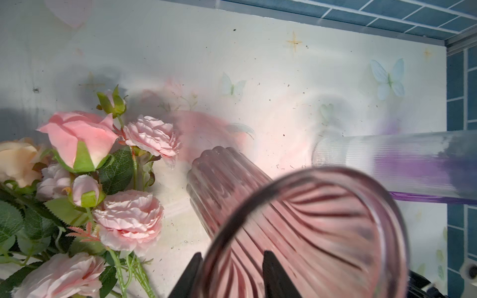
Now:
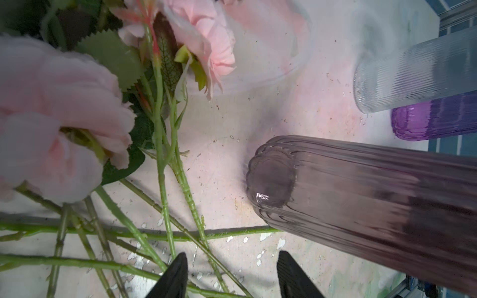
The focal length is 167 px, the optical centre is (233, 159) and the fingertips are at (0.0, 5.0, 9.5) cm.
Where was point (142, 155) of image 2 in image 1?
[115, 279]
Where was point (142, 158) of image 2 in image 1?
[115, 280]
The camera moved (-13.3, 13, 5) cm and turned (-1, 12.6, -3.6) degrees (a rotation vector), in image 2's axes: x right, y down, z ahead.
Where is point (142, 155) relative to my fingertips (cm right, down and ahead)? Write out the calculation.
Same point in image 1: (115, 279)
Lens distortion: small, but non-square pixels can throw off triangulation
Depth ~ 12.9 cm
Right of the camera = (x - centre x) * depth / focal length = (142 - 233) * 12.9 / 167 = -7.0 cm
Down from the camera = (y - centre y) * depth / focal length = (155 - 159) * 12.9 / 167 = -0.3 cm
From the fingertips = (right, down, depth) - fingertips = (-7.0, -0.3, 12.9) - (0.0, 5.0, 9.5) = (-7.0, -5.3, 3.4) cm
Between the fingers? no
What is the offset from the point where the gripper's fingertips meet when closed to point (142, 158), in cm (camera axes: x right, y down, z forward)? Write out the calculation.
Same point in image 1: (115, 280)
Lens distortion: small, but non-square pixels can throw off triangulation
Depth ~ 12.8 cm
Right of the camera = (x - centre x) * depth / focal length = (142 - 233) * 12.8 / 167 = -7.0 cm
Down from the camera = (y - centre y) * depth / focal length = (158 - 159) * 12.8 / 167 = -0.1 cm
From the fingertips = (right, down, depth) - fingertips = (-7.0, -0.1, 12.8) - (0.0, 5.0, 9.5) = (-7.0, -5.1, 3.3) cm
Between the fingers? no
